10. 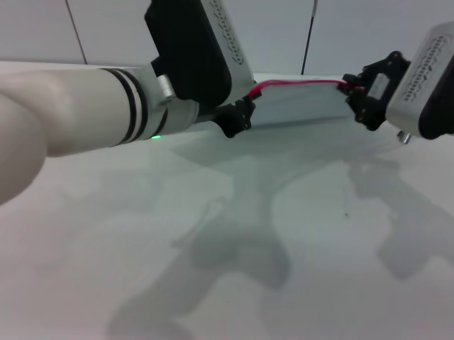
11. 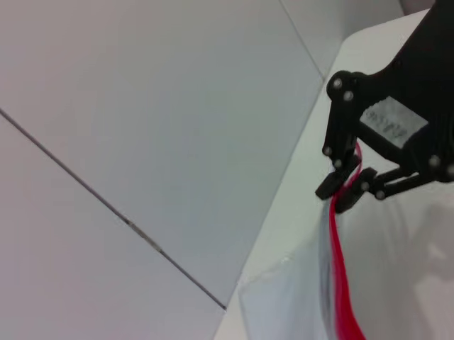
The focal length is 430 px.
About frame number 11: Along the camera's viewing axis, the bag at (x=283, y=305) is 45.3 cm out.
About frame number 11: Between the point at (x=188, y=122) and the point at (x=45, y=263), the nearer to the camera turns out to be the point at (x=45, y=263).
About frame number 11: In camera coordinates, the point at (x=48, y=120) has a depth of 36.3 cm.
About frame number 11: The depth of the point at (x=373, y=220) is 45.5 cm.
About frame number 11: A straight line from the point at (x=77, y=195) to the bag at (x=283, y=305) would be 23.6 cm long.
